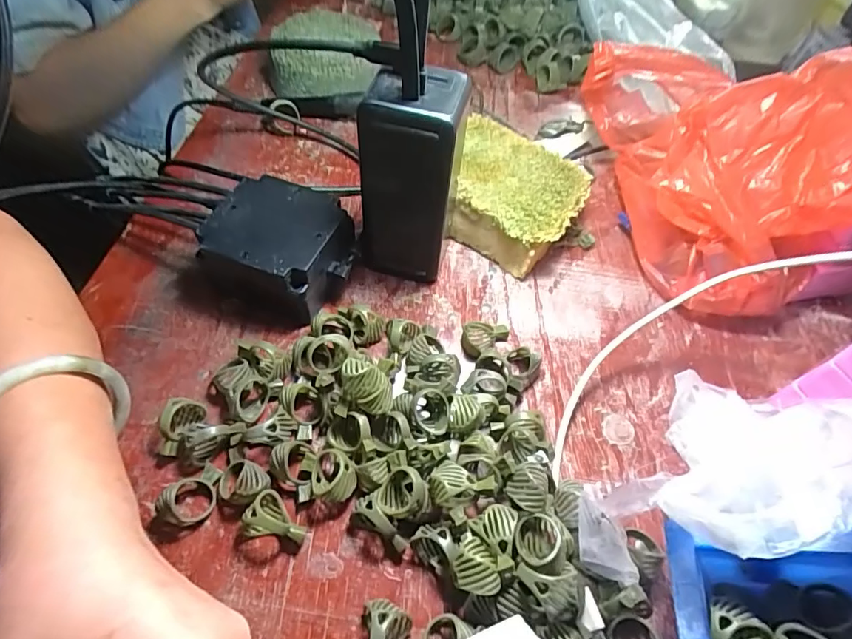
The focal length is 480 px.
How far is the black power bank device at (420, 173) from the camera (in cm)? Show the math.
Edges: (428, 66), (399, 276)
Physical size: about 13.7 cm
Size in the image = sqrt((428 - 399)^2 + (276 - 66)^2) = 212 px
Depth = focal length * physical size / size in the image = 480 * 13.7 / 212 = 31.0 cm
